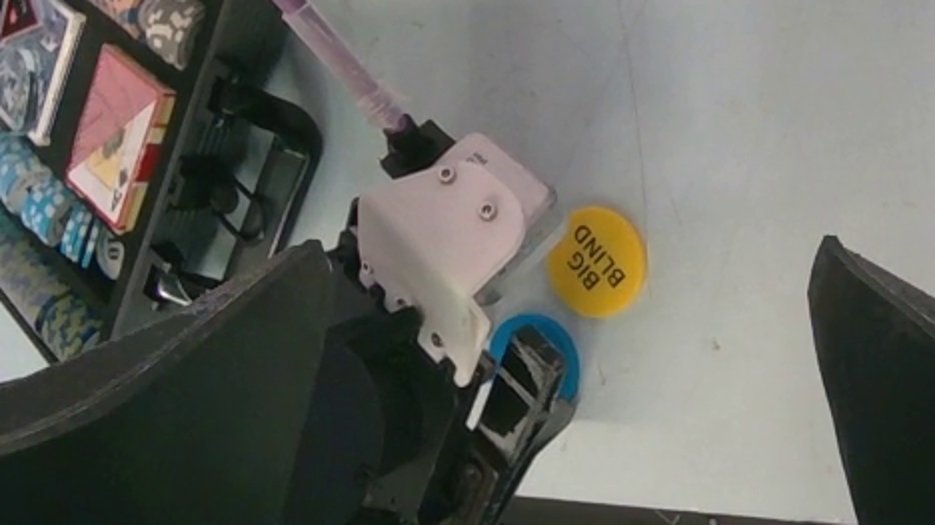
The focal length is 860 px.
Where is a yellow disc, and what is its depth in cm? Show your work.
Pixel: (600, 264)
Opposite edges: (575, 312), (624, 215)
Apparent span = sqrt((624 - 575)^2 + (312 - 215)^2) = 109 px
Actual span: about 5.1 cm
Depth = focal length * actual span / apparent span = 860 * 5.1 / 109 = 40.2 cm
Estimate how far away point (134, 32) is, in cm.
48.9
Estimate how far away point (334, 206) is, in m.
0.488
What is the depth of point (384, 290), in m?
0.299
